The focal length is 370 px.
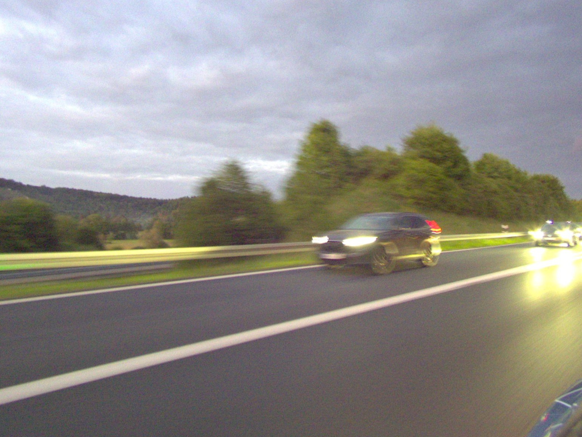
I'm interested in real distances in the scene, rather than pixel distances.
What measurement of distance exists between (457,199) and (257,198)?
18777 millimetres

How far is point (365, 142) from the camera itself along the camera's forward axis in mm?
41865

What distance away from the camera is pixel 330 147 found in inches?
1500

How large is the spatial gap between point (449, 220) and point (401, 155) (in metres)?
13.1

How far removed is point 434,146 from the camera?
38.8 metres

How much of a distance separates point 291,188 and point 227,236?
19.8 feet

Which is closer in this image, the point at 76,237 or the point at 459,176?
the point at 459,176

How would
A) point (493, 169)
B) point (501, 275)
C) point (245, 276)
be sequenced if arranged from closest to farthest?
point (245, 276), point (501, 275), point (493, 169)

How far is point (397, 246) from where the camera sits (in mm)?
10433

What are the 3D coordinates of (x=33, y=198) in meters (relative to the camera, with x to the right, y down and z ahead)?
(-41.01, -3.06, 56.91)

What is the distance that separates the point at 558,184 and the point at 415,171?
6311 cm

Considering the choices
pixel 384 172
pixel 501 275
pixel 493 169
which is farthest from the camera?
pixel 493 169

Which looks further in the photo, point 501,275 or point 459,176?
point 459,176

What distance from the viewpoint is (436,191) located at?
113ft

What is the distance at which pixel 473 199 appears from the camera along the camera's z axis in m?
37.9

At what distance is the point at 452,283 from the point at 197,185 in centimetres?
2491

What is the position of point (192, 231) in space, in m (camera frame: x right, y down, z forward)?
(-7.89, 1.02, 29.55)

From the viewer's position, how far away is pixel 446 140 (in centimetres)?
3818

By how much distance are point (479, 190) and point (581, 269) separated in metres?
29.8

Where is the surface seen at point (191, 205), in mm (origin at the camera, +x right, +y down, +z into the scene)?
(-7823, -973, 28756)

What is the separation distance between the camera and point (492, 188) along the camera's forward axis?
4408cm

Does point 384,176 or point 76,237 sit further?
point 76,237

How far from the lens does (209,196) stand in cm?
2954
